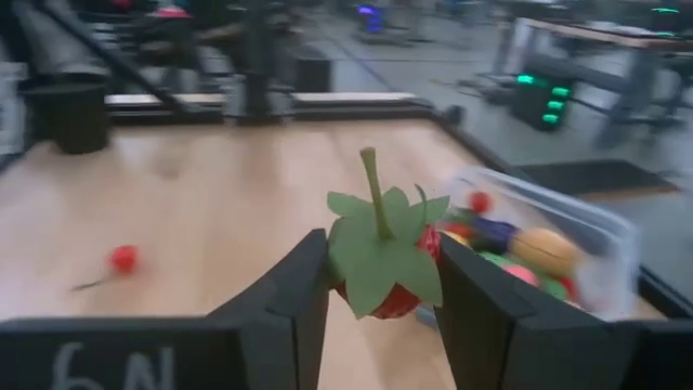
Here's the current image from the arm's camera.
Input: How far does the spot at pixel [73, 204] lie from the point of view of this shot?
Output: 43.7 centimeters
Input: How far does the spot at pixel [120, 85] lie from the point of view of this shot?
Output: 70.6 centimeters
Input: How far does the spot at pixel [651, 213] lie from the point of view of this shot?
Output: 212.3 centimeters
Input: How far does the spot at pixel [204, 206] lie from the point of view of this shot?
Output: 45.2 centimeters
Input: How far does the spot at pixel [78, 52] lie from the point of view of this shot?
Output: 57.4 centimeters
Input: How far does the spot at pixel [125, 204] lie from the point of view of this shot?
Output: 44.4 centimeters
